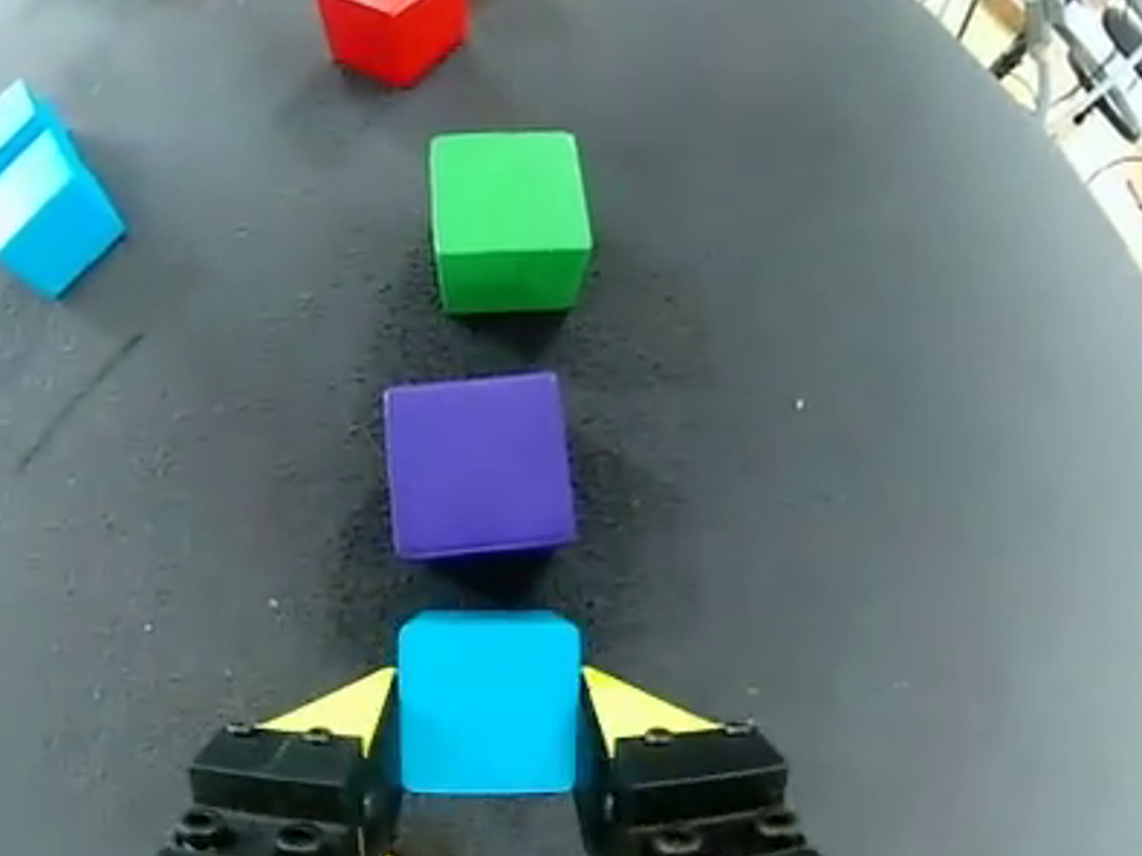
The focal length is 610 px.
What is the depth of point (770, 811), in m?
0.060
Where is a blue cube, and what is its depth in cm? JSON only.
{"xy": [487, 704], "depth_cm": 9.9}
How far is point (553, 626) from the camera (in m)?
0.102
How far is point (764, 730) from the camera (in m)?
0.120
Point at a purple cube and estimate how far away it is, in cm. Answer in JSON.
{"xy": [481, 467], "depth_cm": 10.1}
